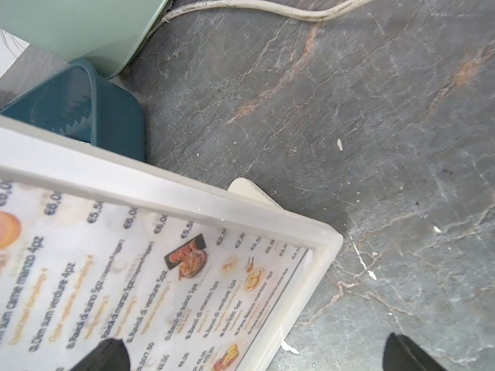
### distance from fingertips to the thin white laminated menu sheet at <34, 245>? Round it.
8cm from the fingertips.

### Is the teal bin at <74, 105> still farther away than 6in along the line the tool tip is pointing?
yes

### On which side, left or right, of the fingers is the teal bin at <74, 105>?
For the teal bin at <74, 105>, it's left.

